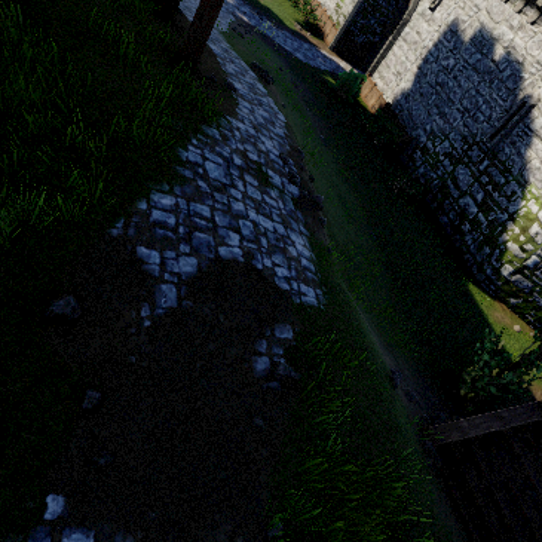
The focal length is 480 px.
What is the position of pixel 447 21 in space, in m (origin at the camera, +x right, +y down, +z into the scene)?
(8.28, -11.48, 23.44)

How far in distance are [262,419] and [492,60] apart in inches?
807

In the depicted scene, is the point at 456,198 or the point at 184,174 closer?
the point at 184,174

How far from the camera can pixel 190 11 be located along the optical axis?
18.8 m

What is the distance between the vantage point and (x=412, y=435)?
8.27 m

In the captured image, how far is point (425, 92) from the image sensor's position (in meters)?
23.8

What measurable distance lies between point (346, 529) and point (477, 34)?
22.4 metres

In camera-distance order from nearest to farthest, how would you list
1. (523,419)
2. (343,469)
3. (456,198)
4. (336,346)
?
(343,469) < (336,346) < (523,419) < (456,198)

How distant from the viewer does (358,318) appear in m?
8.89

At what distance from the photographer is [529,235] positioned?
1782 centimetres

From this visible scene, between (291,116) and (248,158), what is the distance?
7.96 m

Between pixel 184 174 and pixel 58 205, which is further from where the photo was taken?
pixel 184 174

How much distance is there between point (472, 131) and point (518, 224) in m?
5.02

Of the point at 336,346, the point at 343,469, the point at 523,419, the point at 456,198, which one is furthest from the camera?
the point at 456,198

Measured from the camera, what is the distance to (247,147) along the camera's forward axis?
374 inches

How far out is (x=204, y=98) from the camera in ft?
31.8

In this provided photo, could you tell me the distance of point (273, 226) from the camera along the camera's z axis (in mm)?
8459

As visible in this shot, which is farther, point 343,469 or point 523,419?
point 523,419

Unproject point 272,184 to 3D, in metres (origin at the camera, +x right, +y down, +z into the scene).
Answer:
(0.04, -1.60, 9.33)

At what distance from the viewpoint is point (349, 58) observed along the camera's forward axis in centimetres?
3204

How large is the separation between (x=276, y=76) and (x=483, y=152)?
29.7ft

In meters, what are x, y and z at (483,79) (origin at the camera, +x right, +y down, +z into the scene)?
(9.02, -7.97, 21.04)

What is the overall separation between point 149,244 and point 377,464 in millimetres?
4576
